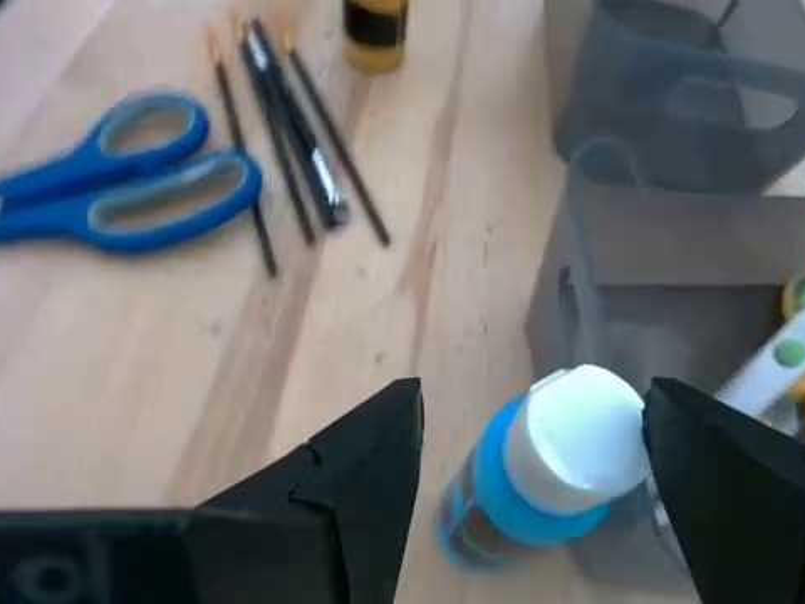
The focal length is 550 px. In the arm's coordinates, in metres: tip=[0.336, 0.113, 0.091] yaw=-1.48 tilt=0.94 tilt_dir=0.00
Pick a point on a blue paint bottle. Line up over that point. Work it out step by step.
Blue paint bottle: pixel (547, 457)
Where the gripper would land: (532, 400)
Gap right in the picture ~ 0.003 m
Gap up in the picture ~ -0.012 m
Picture right, in the arm's axes = (cos(yaw), sin(yaw)) = (cos(-1.48), sin(-1.48)) = (0.091, -0.996)
Picture up, in the arm's axes = (-sin(yaw), cos(yaw)) = (0.996, 0.091)
Move = gap right * picture right + gap up * picture up = 0.003 * (0.091, -0.996) + (-0.012) * (0.996, 0.091) = (-0.012, -0.004) m
New position = tip + move = (0.336, 0.113) + (-0.012, -0.004) = (0.324, 0.109) m
Distance to move = sqrt((-0.012)**2 + (-0.004)**2) = 0.013 m
Lined up already (within 0.02 m)? 0.013 < 0.02, so yes
